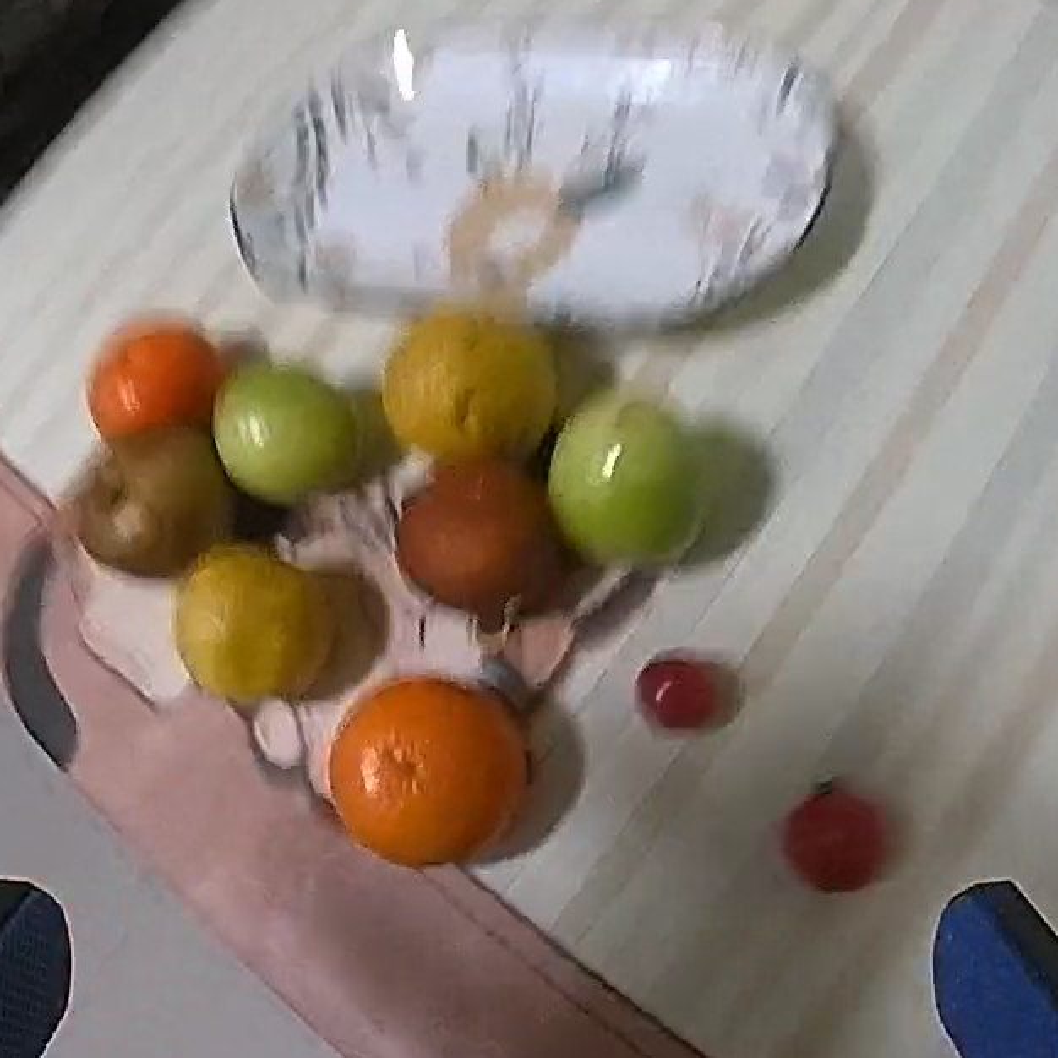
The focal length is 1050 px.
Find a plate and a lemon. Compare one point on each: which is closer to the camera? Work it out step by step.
Plate: at (587, 178), depth ≈ 42.7 cm
Lemon: at (465, 376), depth ≈ 35.4 cm
Comparison: 35.4 < 42.7
Closer to the camera: lemon
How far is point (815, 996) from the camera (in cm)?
30.1
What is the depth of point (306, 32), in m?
0.543
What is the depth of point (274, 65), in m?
0.542
